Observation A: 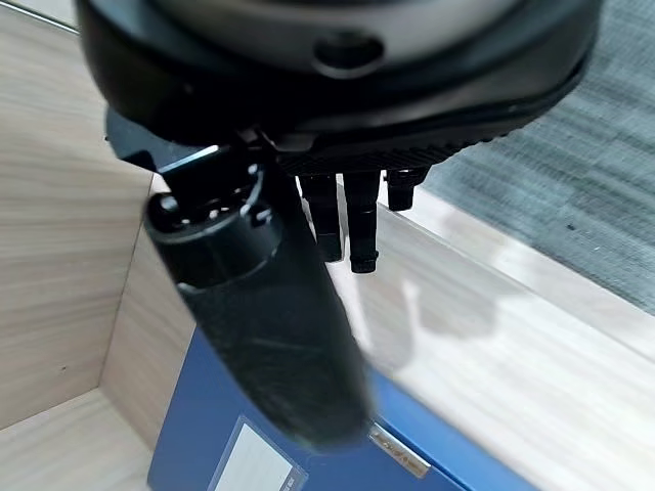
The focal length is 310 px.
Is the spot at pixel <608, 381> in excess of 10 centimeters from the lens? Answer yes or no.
Yes
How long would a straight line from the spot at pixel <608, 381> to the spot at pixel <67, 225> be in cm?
38.4
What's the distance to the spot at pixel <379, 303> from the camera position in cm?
20.2
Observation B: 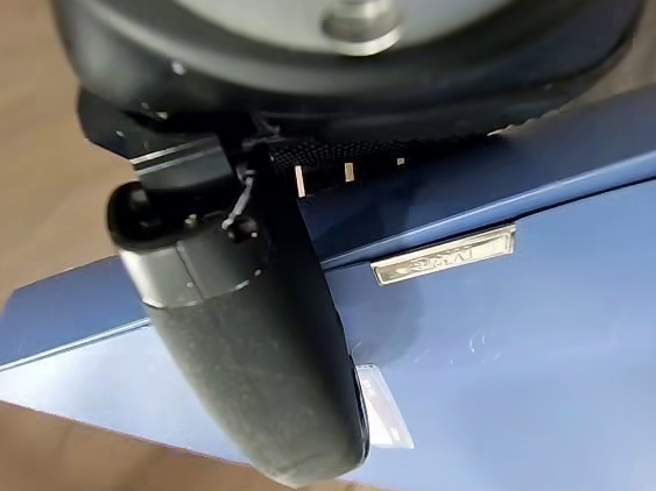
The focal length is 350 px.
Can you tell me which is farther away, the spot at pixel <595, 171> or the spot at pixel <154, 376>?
spot at pixel <154, 376>
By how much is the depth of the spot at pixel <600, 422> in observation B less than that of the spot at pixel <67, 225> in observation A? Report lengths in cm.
12.0
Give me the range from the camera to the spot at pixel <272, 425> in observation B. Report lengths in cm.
7.4
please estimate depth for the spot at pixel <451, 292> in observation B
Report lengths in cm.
10.7
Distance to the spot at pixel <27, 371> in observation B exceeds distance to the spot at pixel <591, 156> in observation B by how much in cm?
2.9
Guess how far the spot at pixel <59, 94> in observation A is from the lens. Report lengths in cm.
20.9
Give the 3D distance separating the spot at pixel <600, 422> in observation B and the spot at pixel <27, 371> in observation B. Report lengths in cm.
21.6
